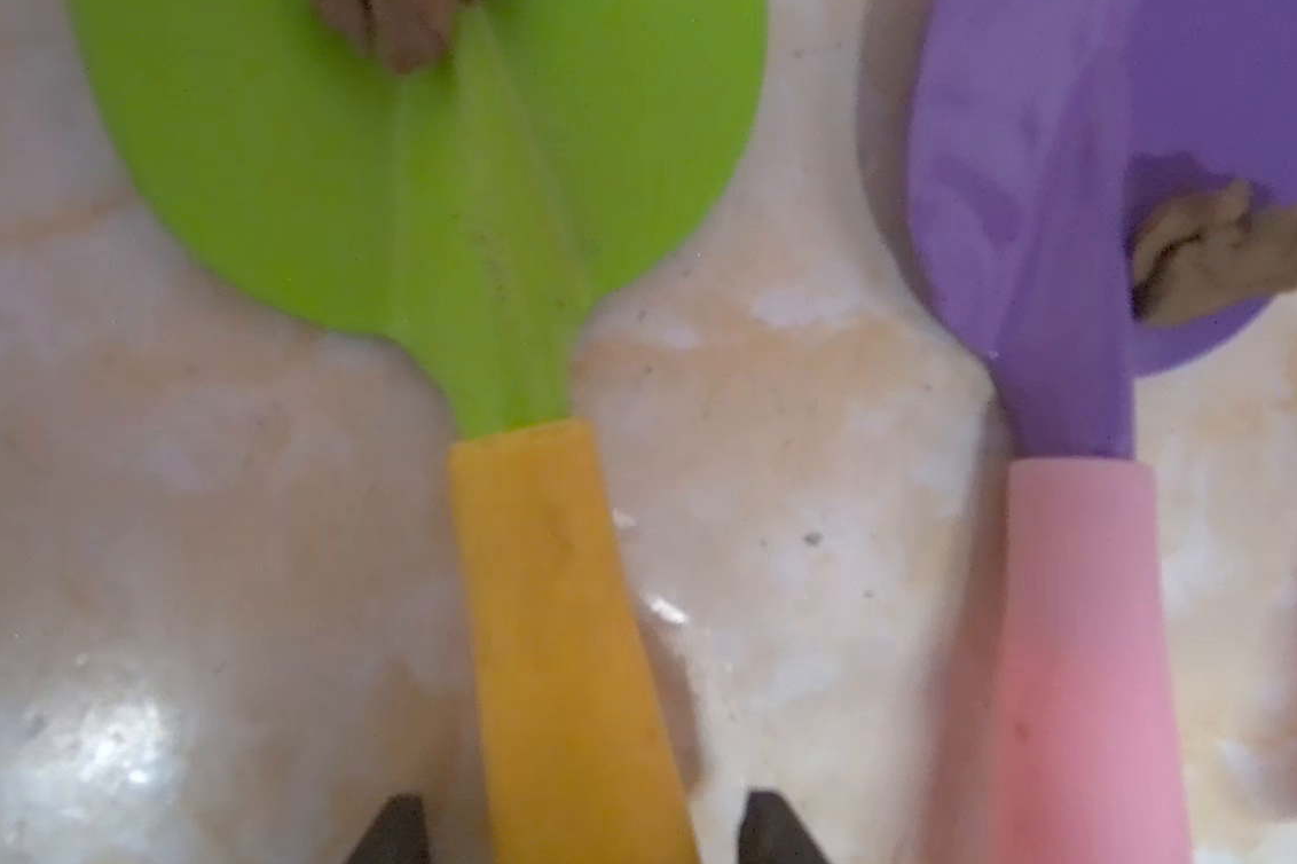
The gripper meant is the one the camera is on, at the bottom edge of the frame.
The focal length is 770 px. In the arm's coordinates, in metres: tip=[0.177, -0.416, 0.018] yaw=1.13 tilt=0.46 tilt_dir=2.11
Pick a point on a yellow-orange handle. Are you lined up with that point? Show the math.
Yellow-orange handle: at (573, 672)
Spot straight below the gripper: (578, 835)
Error right in the image: about -0.005 m
Error up in the image: about 0.027 m
Image right, in the arm's axes = (cos(yaw), sin(yaw)) = (cos(1.13), sin(1.13)) = (0.427, 0.904)
Image up, in the arm's axes = (-sin(yaw), cos(yaw)) = (-0.904, 0.427)
Move = error right * image right + error up * image up = -0.005 * (0.427, 0.904) + 0.027 * (-0.904, 0.427) = (-0.027, 0.007) m
New position = tip + move = (0.177, -0.416) + (-0.027, 0.007) = (0.150, -0.409) m
Distance to move = sqrt((-0.027)^2 + 0.007^2) = 0.028 m
Lined up (within 0.02 m)? 0.028 >= 0.02, so no
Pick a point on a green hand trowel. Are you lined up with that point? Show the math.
Green hand trowel: at (395, 112)
Spot straight below the gripper: (578, 835)
Error right in the image: about -0.020 m
Error up in the image: about 0.081 m
Image right, in the arm's axes = (cos(yaw), sin(yaw)) = (cos(1.13), sin(1.13)) = (0.427, 0.904)
Image up, in the arm's axes = (-sin(yaw), cos(yaw)) = (-0.904, 0.427)
Move = error right * image right + error up * image up = -0.020 * (0.427, 0.904) + 0.081 * (-0.904, 0.427) = (-0.082, 0.017) m
New position = tip + move = (0.177, -0.416) + (-0.082, 0.017) = (0.095, -0.399) m
Distance to move = sqrt((-0.082)^2 + 0.017^2) = 0.084 m
Lined up (within 0.02 m)? 0.084 >= 0.02, so no
